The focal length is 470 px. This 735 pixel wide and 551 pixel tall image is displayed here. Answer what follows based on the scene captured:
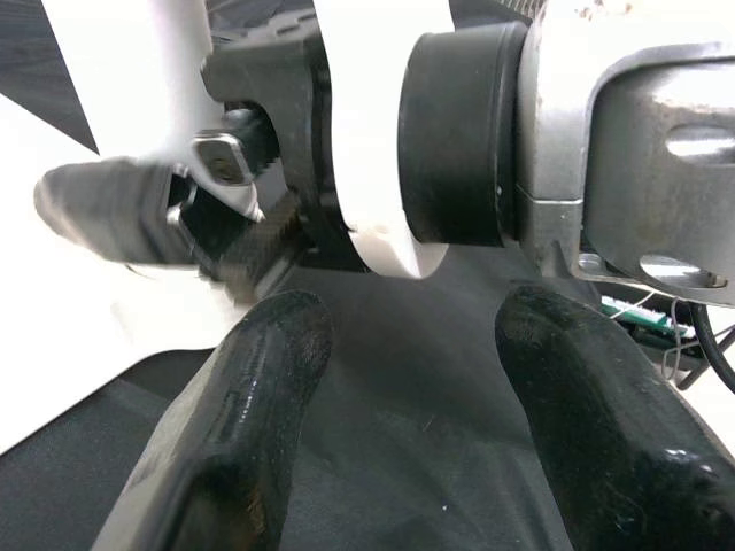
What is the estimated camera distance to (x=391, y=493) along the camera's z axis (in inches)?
6.38

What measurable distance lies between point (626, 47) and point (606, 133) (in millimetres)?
13

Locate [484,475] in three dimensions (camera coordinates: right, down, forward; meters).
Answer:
(0.041, 0.073, 0.170)

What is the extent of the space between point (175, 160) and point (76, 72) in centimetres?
3.3

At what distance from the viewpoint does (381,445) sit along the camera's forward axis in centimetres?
17.3

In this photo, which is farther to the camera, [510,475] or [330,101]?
[510,475]

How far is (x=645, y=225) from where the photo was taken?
3.05 inches

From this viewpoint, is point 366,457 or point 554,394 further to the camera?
point 366,457

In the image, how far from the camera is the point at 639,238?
0.08 metres

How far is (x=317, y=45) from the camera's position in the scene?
0.08 m

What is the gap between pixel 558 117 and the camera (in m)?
0.07

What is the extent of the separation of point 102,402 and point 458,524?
0.414ft

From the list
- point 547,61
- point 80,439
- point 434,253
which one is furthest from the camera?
point 80,439

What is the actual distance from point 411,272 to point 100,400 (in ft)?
0.40

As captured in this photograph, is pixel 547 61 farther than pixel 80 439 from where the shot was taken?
No

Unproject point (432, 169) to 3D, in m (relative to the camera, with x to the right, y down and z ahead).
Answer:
(0.011, -0.020, 0.087)

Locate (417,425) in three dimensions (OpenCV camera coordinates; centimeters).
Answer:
(1.8, 5.8, 18.0)

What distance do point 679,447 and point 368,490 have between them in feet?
0.41

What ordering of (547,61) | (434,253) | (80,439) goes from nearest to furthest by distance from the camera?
(547,61)
(434,253)
(80,439)

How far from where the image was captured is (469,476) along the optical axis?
169mm

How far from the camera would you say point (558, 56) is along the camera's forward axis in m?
0.07

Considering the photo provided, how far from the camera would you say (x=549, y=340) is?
7.7 centimetres

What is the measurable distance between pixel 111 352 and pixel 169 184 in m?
0.09
